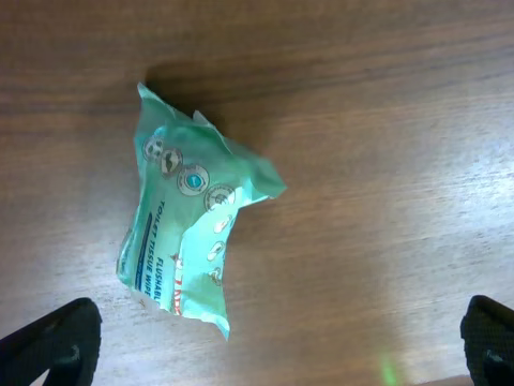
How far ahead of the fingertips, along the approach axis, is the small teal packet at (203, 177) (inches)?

Looks like 2.5 in.

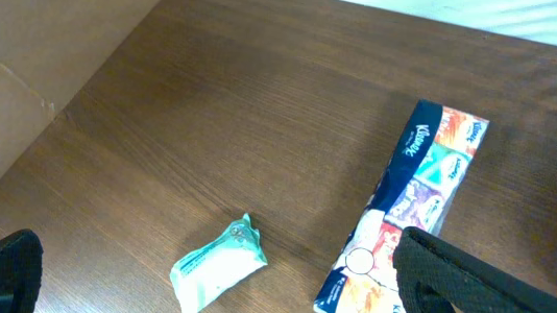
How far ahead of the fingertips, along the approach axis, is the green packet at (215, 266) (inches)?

Looks like 7.7 in.

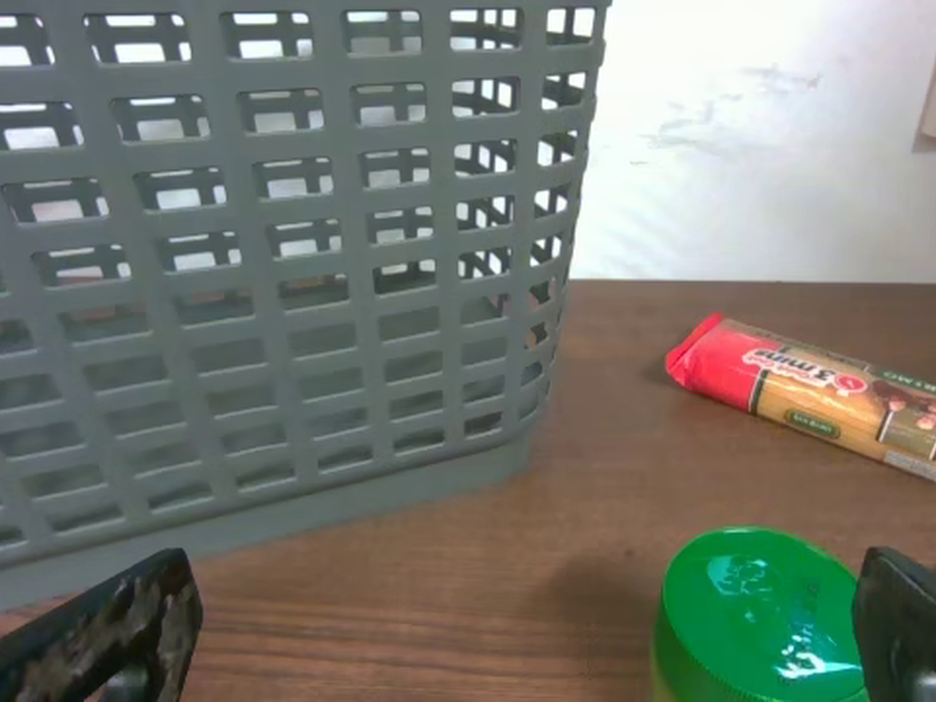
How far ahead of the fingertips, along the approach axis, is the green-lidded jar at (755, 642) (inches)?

Looks like 2.3 in.

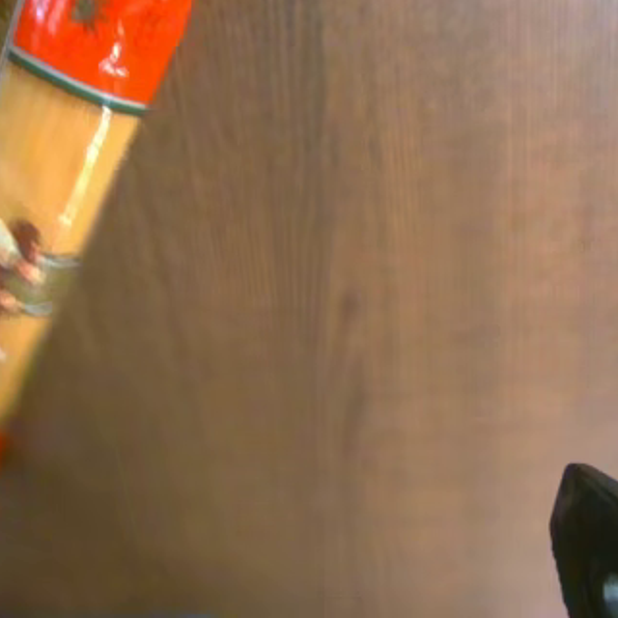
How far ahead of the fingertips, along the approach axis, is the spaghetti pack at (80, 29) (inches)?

Looks like 7.2 in.

